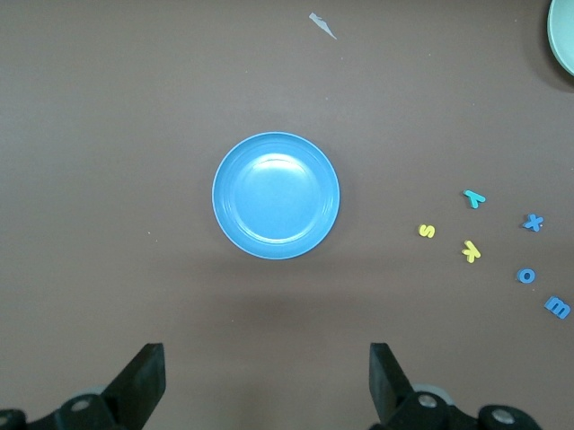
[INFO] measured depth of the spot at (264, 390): 595 millimeters.
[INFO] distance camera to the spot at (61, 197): 572 millimeters.
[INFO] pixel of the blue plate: (276, 194)
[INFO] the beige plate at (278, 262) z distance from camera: Not in this picture.
